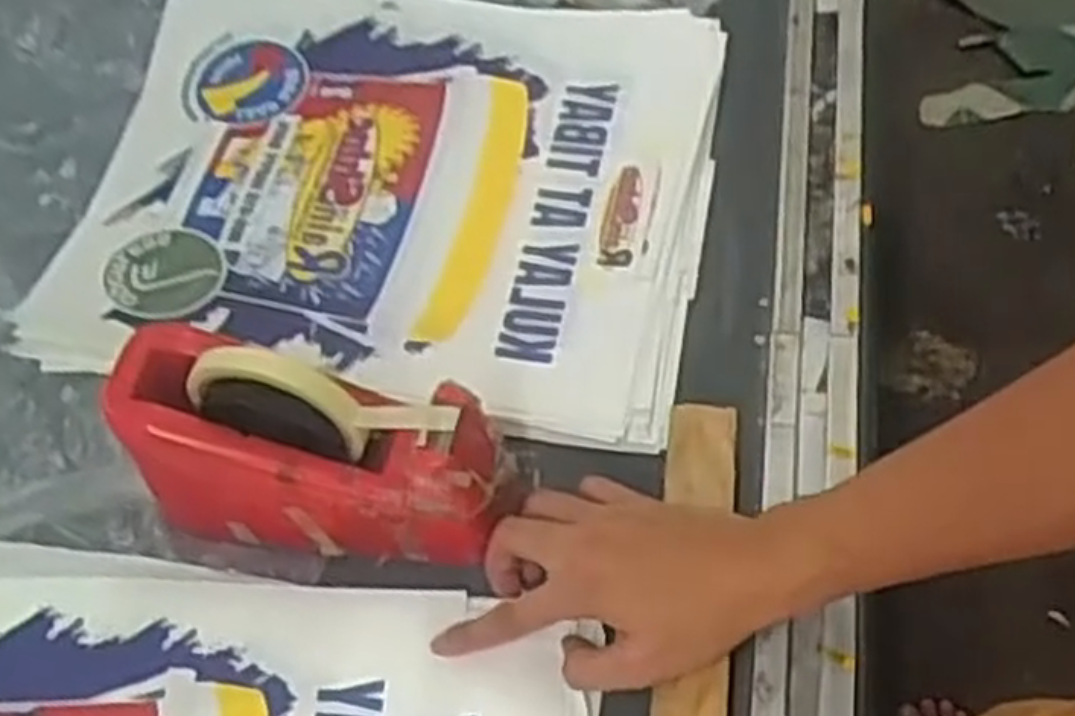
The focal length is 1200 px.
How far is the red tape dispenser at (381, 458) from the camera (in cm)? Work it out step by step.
Opposite edges: (104, 403), (525, 496)
Real span ~ 22.7 cm
Span in the image = sqrt((525 - 104)**2 + (496 - 403)**2) = 431 px
Distance = focal length * real span / span in the image = 1200 * 22.7 / 431 = 63.2 cm
